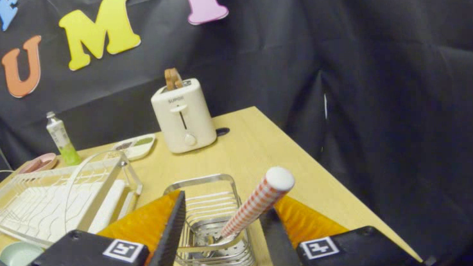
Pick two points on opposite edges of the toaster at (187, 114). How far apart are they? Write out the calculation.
Physical size: about 12.0 cm
Edge pixels: (159, 124), (207, 108)
Size in pixels = sqrt((207 - 159)^2 + (124 - 108)^2) = 51 px
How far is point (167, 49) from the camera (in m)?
0.753
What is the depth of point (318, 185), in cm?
27.0
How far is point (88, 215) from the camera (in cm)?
17.6
